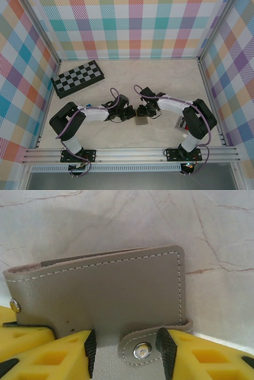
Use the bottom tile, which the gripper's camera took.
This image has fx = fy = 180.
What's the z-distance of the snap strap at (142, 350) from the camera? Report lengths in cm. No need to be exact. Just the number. 9
